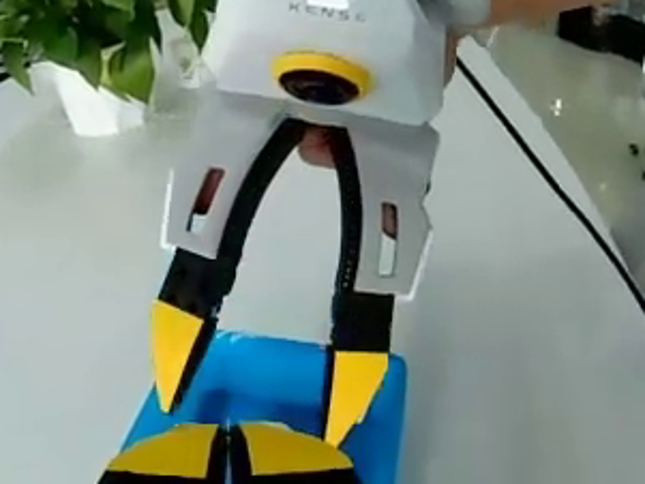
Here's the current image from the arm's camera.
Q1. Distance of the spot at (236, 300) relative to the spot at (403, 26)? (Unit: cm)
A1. 25.9 centimeters or so.

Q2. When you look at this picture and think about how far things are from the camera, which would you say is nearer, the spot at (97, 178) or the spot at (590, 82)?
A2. I'd say the spot at (97, 178).

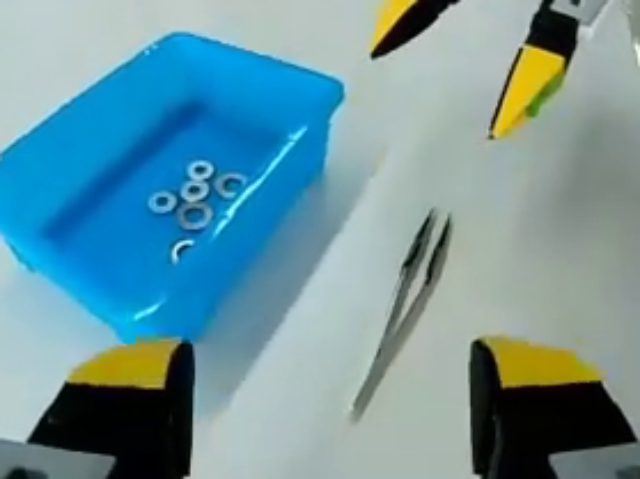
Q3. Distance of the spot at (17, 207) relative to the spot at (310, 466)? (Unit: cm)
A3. 18.2 centimeters or so.

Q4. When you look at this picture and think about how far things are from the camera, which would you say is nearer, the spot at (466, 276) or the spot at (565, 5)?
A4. I'd say the spot at (565, 5).

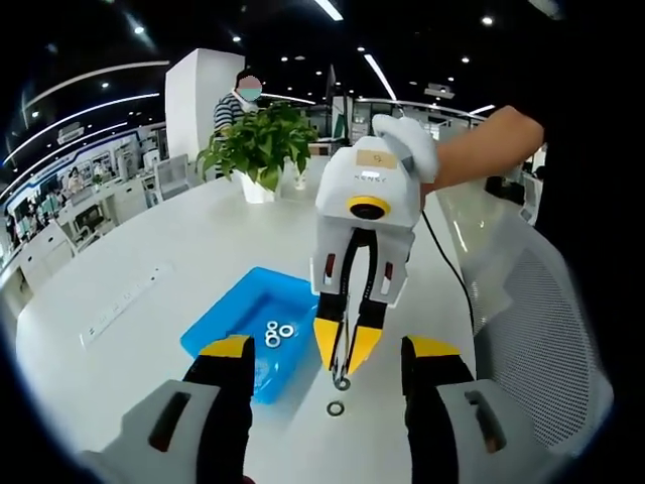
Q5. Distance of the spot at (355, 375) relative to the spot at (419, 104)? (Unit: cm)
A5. 663.3 centimeters or so.

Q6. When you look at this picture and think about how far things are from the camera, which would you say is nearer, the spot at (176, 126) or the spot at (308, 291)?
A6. I'd say the spot at (308, 291).

